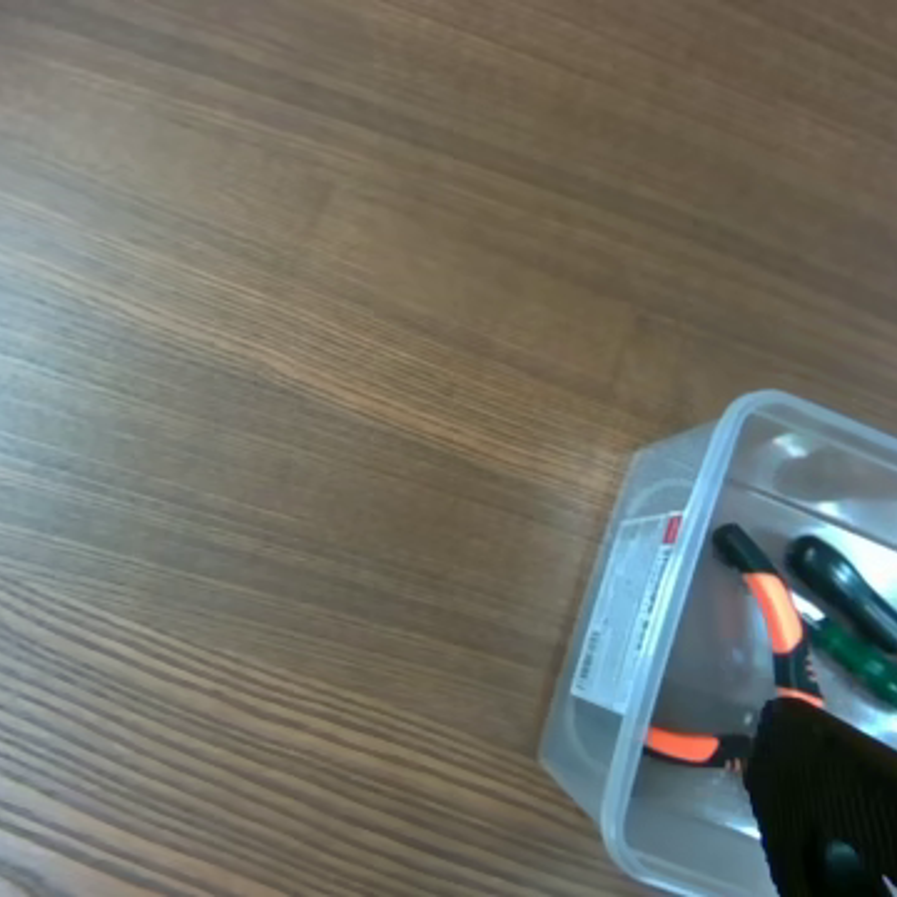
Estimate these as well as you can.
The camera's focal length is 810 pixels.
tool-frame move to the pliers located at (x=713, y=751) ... right: 15.7 cm, down: 21.6 cm, forward: 20.3 cm
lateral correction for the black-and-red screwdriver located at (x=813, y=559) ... right
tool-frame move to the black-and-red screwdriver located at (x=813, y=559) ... right: 20.9 cm, down: 14.3 cm, forward: 25.2 cm
